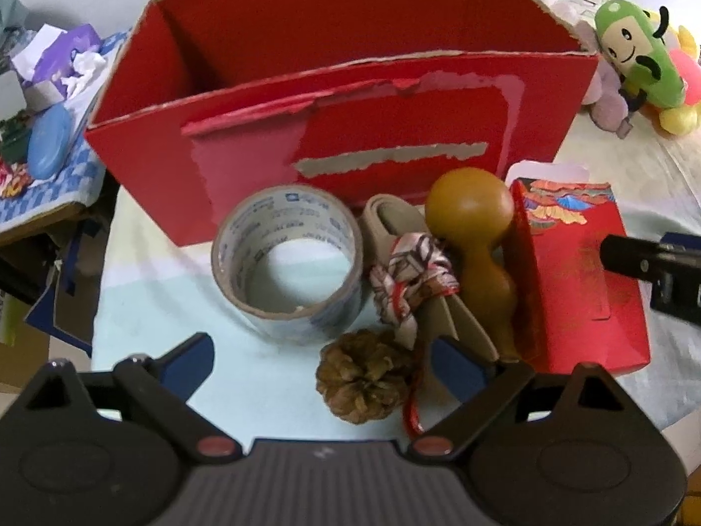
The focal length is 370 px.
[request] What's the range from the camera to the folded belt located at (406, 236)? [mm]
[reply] 211 mm
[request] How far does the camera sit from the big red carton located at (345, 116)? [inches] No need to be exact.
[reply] 7 in
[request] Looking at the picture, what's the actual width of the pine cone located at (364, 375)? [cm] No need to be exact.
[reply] 5 cm
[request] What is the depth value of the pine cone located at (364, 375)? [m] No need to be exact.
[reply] 0.19 m
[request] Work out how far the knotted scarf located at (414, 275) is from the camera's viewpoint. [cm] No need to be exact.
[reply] 20 cm
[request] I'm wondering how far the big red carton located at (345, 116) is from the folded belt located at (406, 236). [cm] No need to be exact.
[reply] 8 cm
